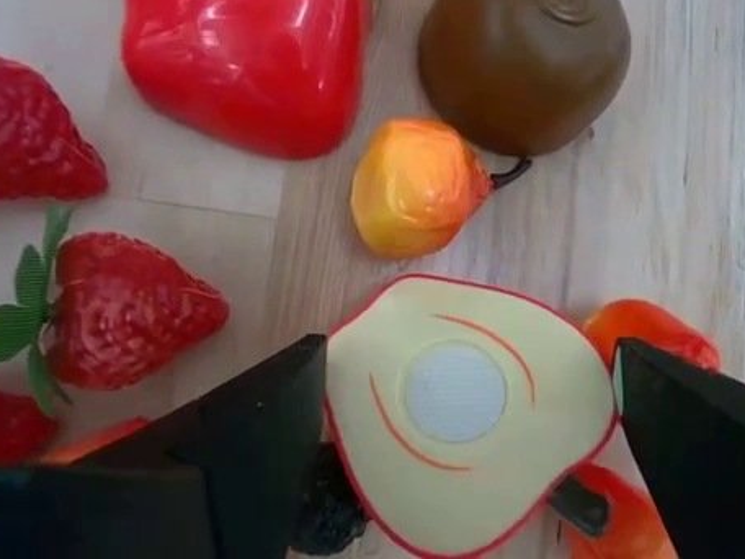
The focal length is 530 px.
What is the distance between the camera and the halved fruit at (x=471, y=394)? (Unit: millimetres)
Answer: Estimated at 102 mm.
The gripper needs to line up with the halved fruit at (x=471, y=394); what side-to-side move does that take? (Unit: millimetres)
Answer: 1 mm to the left, more or less.
